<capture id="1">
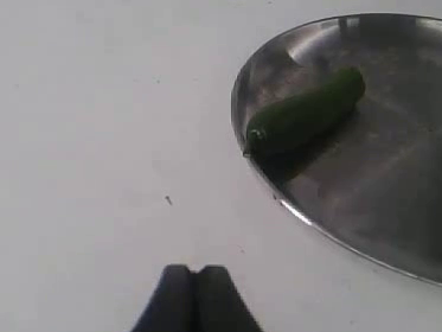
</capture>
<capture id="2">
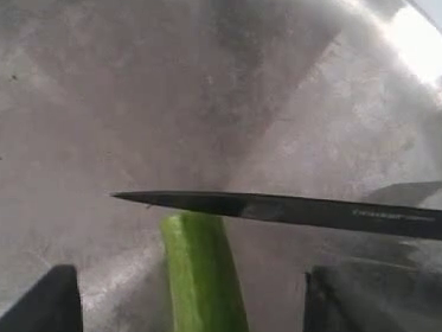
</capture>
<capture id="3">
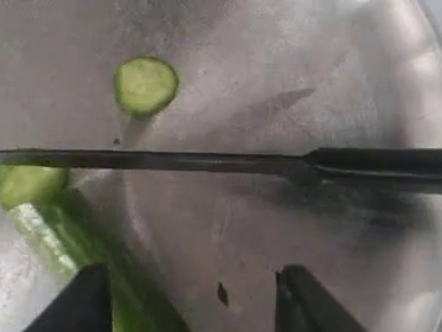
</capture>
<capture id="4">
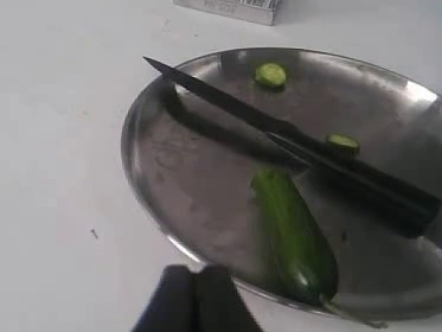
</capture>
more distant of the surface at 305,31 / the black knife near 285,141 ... The surface at 305,31.
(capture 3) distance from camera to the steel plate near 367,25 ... 232mm.
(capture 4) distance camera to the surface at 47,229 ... 319mm.
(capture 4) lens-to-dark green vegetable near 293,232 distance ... 306mm.
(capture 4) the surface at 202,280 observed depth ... 109mm.
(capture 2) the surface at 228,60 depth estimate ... 247mm.
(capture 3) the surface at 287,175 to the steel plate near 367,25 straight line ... 69mm.
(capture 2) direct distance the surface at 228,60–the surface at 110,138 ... 61mm.
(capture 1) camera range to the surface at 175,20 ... 492mm.
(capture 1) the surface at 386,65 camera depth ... 423mm.
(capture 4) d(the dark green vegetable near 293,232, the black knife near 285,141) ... 94mm.
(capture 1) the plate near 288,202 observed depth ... 324mm.
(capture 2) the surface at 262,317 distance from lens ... 220mm.
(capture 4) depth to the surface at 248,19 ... 577mm.
